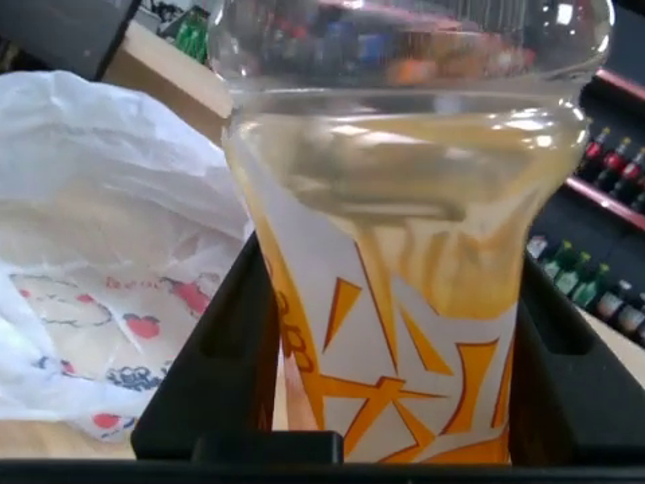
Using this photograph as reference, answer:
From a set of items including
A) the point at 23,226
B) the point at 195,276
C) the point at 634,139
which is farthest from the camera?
the point at 634,139

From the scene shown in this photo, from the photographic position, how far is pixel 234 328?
0.086 meters

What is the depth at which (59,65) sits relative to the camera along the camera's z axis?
557mm

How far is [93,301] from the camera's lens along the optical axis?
15.14 inches

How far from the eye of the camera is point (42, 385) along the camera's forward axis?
279 millimetres

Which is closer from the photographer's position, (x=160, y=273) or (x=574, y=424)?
(x=574, y=424)

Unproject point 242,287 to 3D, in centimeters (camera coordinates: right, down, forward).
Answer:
(-1.7, 1.0, 9.6)

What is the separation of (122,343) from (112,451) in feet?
0.306

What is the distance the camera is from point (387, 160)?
0.234ft

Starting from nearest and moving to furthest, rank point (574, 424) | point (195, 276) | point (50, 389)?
1. point (574, 424)
2. point (50, 389)
3. point (195, 276)

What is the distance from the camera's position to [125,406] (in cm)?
28.0

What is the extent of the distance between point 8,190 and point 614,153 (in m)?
2.051

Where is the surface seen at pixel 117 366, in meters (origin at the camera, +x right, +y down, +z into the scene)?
(-0.155, 0.094, 0.340)

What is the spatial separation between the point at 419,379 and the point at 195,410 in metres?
0.041

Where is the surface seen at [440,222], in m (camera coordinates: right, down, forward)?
(0.020, -0.003, 0.074)

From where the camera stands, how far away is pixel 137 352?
361 millimetres

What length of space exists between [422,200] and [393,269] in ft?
0.043

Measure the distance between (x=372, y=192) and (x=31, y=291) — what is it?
377 millimetres

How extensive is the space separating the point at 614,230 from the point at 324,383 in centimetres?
197.9

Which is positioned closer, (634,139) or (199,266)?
(199,266)

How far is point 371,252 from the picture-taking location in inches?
3.03

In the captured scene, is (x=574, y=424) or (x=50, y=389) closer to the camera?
(x=574, y=424)

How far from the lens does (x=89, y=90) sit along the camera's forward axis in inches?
15.24
